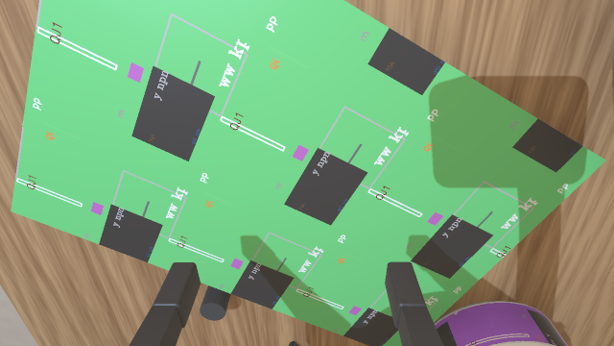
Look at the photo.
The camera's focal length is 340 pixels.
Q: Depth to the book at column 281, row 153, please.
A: 6 inches
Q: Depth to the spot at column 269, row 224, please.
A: 7 inches
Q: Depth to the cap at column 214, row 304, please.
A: 8 inches
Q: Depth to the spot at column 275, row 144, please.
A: 6 inches
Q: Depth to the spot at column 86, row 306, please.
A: 9 inches
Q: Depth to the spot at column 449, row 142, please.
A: 6 inches
